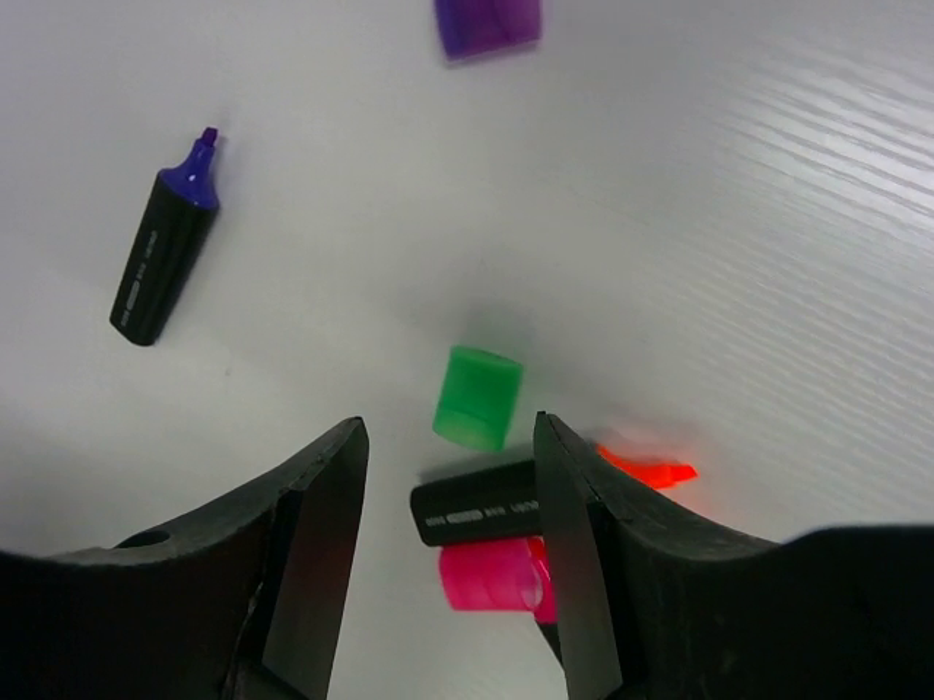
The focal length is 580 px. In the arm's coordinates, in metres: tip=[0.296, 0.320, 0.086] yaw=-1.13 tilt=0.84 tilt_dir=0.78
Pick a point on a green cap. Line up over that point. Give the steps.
Green cap: at (482, 379)
Going straight down, the gripper lands at: (503, 399)
Gap right in the picture ~ -0.007 m
Gap up in the picture ~ 0.007 m
Picture right, in the arm's axes = (cos(yaw), sin(yaw)) = (cos(-1.13), sin(-1.13)) = (0.427, -0.904)
Picture up, in the arm's axes = (-sin(yaw), cos(yaw)) = (0.904, 0.427)
Move = gap right * picture right + gap up * picture up = -0.007 * (0.427, -0.904) + 0.007 * (0.904, 0.427) = (0.003, 0.009) m
New position = tip + move = (0.296, 0.320) + (0.003, 0.009) = (0.299, 0.329) m
Length of the move = sqrt(0.003**2 + 0.009**2) = 0.009 m
Lined up before moving (within 0.02 m)? 0.009 < 0.02, so yes
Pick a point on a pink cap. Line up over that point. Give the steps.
Pink cap: at (501, 575)
Going straight down, the gripper lands at: (503, 399)
Gap right in the picture ~ -0.002 m
Gap up in the picture ~ -0.062 m
Picture right, in the arm's axes = (cos(yaw), sin(yaw)) = (cos(-1.13), sin(-1.13)) = (0.427, -0.904)
Picture up, in the arm's axes = (-sin(yaw), cos(yaw)) = (0.904, 0.427)
Move = gap right * picture right + gap up * picture up = -0.002 * (0.427, -0.904) + (-0.062) * (0.904, 0.427) = (-0.057, -0.025) m
New position = tip + move = (0.296, 0.320) + (-0.057, -0.025) = (0.239, 0.295) m
Length of the move = sqrt((-0.057)**2 + (-0.025)**2) = 0.062 m
Lined up before moving (within 0.02 m)? 0.062 >= 0.02, so no
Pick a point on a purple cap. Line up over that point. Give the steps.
Purple cap: at (475, 28)
Going straight down, the gripper lands at: (503, 399)
Gap right in the picture ~ -0.004 m
Gap up in the picture ~ 0.116 m
Picture right, in the arm's axes = (cos(yaw), sin(yaw)) = (cos(-1.13), sin(-1.13)) = (0.427, -0.904)
Picture up, in the arm's axes = (-sin(yaw), cos(yaw)) = (0.904, 0.427)
Move = gap right * picture right + gap up * picture up = -0.004 * (0.427, -0.904) + 0.116 * (0.904, 0.427) = (0.103, 0.053) m
New position = tip + move = (0.296, 0.320) + (0.103, 0.053) = (0.399, 0.373) m
Length of the move = sqrt(0.103**2 + 0.053**2) = 0.116 m
Lined up before moving (within 0.02 m)? 0.116 >= 0.02, so no
